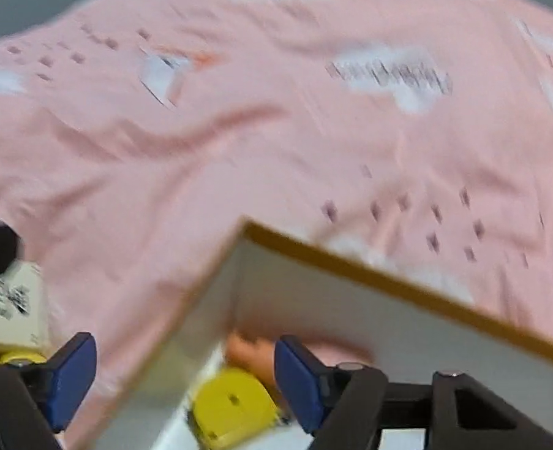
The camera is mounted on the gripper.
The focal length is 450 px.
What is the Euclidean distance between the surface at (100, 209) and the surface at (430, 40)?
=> 49.4 centimetres
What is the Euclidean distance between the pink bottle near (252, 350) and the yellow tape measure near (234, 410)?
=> 4.4 centimetres
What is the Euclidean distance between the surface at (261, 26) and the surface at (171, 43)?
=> 14.5 centimetres
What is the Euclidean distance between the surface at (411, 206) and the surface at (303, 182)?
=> 10.5 centimetres
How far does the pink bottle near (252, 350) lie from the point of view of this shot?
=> 30.6 centimetres
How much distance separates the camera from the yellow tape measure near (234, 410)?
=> 28.0 centimetres
